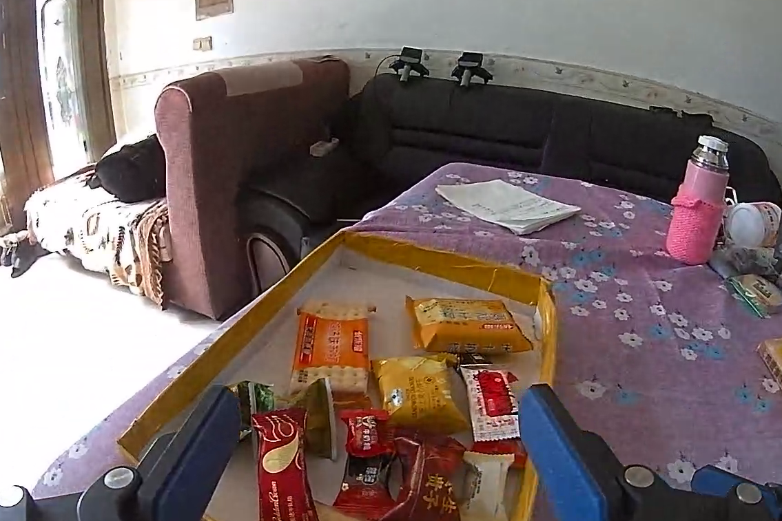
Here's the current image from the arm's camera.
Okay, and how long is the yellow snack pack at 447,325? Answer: 9.0 cm
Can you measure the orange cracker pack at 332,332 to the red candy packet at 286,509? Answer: 15.7 cm
